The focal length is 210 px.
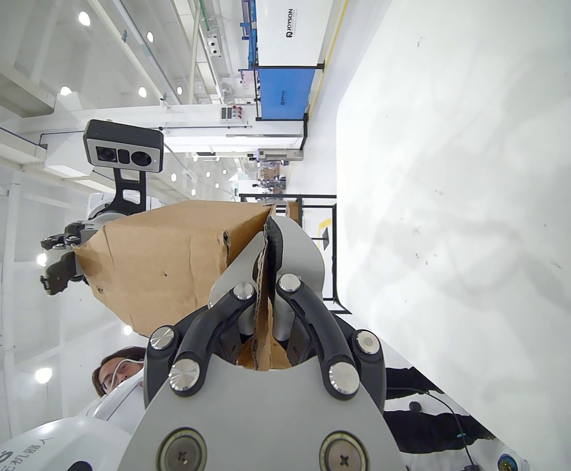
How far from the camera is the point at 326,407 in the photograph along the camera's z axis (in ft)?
0.17

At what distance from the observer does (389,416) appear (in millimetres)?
735

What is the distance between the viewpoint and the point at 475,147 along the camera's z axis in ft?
0.70

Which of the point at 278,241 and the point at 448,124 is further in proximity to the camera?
the point at 448,124

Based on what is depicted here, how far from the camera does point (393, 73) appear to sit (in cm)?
34.6

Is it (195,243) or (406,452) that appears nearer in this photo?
(195,243)

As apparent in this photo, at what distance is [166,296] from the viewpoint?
0.372ft

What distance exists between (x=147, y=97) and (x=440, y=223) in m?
5.08

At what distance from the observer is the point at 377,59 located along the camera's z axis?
1.279 ft

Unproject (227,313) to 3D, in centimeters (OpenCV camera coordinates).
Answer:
(-1.8, 3.0, 7.5)

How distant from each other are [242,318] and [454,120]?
1.031 ft

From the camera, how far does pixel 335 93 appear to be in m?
2.59

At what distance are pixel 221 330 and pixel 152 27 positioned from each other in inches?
216.76

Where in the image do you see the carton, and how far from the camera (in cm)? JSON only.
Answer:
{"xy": [164, 259], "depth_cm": 10.5}

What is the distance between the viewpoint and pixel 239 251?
0.354ft

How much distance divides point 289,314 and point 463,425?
3.769ft

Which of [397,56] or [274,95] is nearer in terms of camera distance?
[397,56]

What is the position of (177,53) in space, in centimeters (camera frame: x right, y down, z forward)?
(-206.8, -356.5, 414.4)
